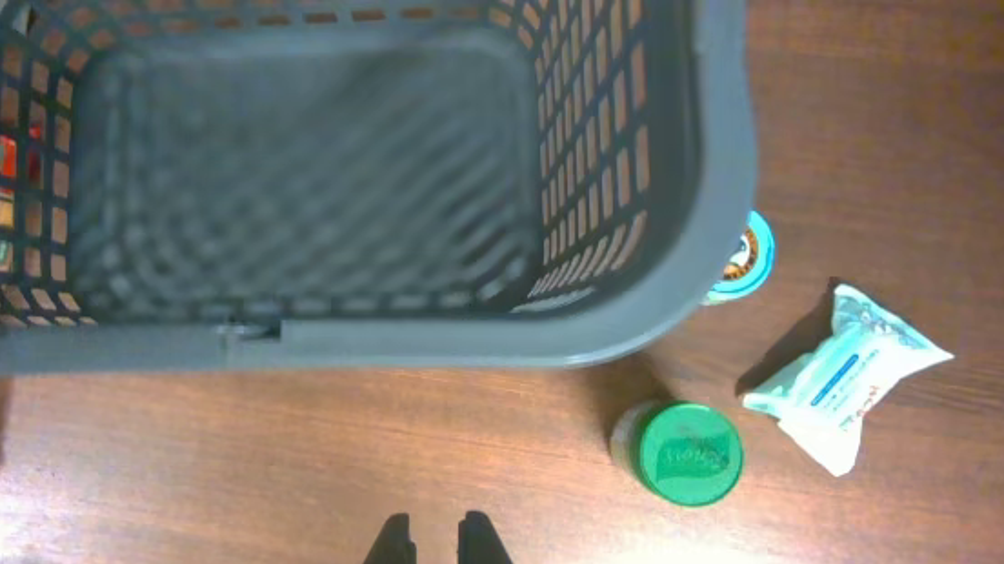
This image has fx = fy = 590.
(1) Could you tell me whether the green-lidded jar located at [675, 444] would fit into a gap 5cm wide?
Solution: no
